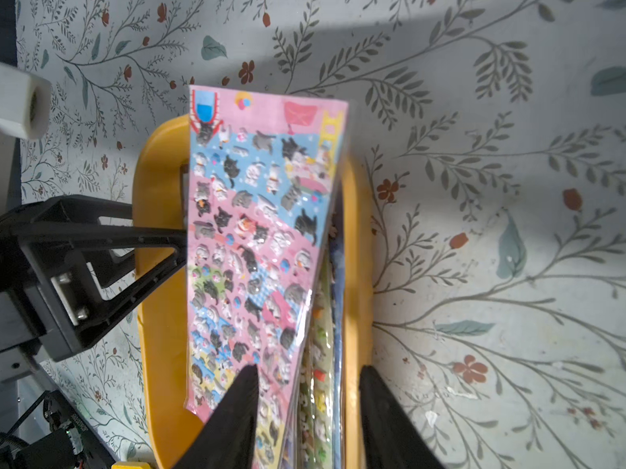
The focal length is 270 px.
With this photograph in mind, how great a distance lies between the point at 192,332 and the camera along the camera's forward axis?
0.597ft

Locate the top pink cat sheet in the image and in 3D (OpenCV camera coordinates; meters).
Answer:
(255, 222), at (-0.030, -0.006, 0.137)

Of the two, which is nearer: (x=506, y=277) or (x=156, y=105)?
(x=506, y=277)

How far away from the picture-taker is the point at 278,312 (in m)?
0.140

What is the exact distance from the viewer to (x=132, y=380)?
0.336 metres

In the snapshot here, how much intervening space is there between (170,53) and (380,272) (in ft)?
0.872

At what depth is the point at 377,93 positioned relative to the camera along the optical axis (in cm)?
16.2

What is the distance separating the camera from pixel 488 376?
0.488 feet

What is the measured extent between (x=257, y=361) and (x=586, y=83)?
8.05 inches

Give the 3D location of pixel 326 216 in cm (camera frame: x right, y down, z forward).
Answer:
(0.6, -0.7, 11.6)

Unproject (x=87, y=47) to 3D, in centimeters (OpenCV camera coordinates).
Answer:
(-27.5, -21.3, 31.9)

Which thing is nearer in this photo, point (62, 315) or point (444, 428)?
point (62, 315)

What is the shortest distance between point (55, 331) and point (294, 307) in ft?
0.396

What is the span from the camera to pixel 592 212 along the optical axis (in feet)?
0.401

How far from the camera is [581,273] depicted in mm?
126

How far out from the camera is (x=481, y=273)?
0.145 m

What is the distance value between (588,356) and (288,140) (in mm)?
169

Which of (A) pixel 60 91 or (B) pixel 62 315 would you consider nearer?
(B) pixel 62 315
